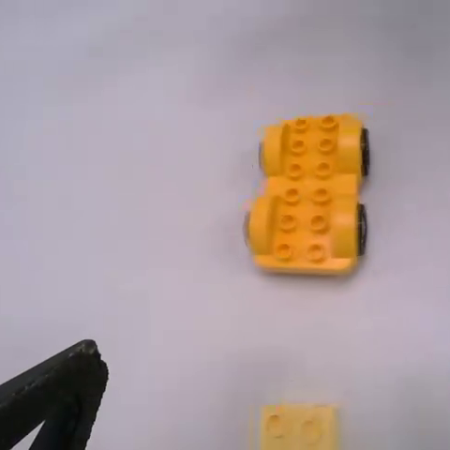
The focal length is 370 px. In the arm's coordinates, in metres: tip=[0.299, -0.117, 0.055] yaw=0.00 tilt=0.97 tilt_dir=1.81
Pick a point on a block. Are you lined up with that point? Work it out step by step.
Block: at (298, 428)
Going straight down, the gripper lands at: (343, 385)
Gap right in the image ≈ -0.016 m
Gap up in the image ≈ -0.018 m
Image right, in the arm's axes = (cos(yaw), sin(yaw)) = (cos(0.00), sin(0.00)) = (1.000, 0.000)
Image up, in the arm's axes = (-sin(yaw), cos(yaw)) = (0.000, 1.000)
Move = gap right × image right + gap up × image up = -0.016 × (1.000, 0.000) + (-0.018) × (0.000, 1.000) = (-0.016, -0.018) m
Goal = tip + move = (0.299, -0.117) + (-0.016, -0.018) = (0.283, -0.135) m
Distance to move = √((-0.016)² + (-0.018)²) = 0.024 m
Lined up (within 0.02 m)? 0.024 ≥ 0.02, so no
